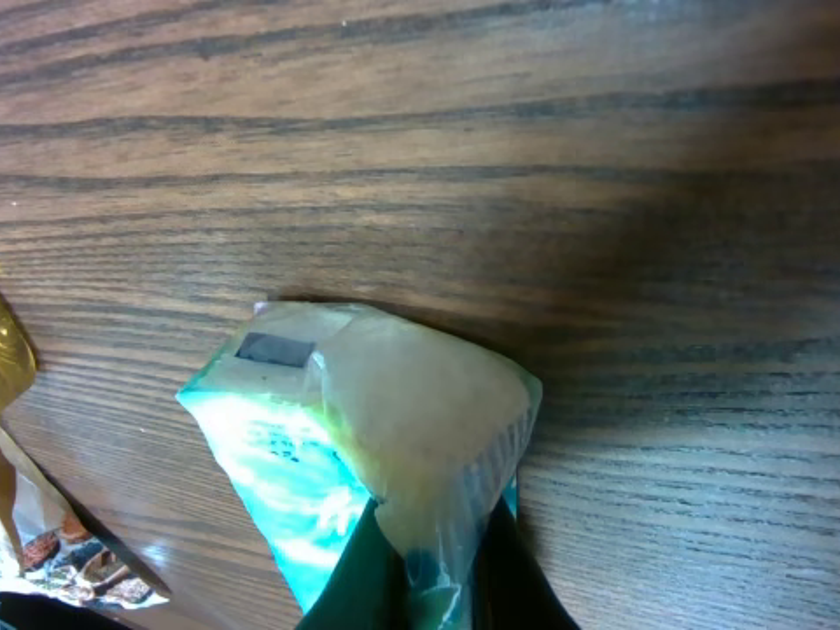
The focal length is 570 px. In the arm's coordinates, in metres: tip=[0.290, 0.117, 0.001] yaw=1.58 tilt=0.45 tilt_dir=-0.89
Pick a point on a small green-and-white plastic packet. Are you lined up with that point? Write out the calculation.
Small green-and-white plastic packet: pixel (368, 429)
Where the gripper would land: (482, 462)
Gap right in the image: about -0.011 m
Gap up in the image: about 0.026 m
Image right, in the arm's axes = (cos(yaw), sin(yaw)) = (cos(1.58), sin(1.58)) = (-0.009, 1.000)
Image up, in the arm's axes = (-sin(yaw), cos(yaw)) = (-1.000, -0.009)
Move = gap right * image right + gap up * image up = -0.011 * (-0.009, 1.000) + 0.026 * (-1.000, -0.009) = (-0.026, -0.011) m
Target = tip + move = (0.290, 0.117) + (-0.026, -0.011) = (0.264, 0.106) m
Length of the move = sqrt((-0.026)^2 + (-0.011)^2) = 0.028 m
Lined up (within 0.02 m)? 0.028 >= 0.02, so no
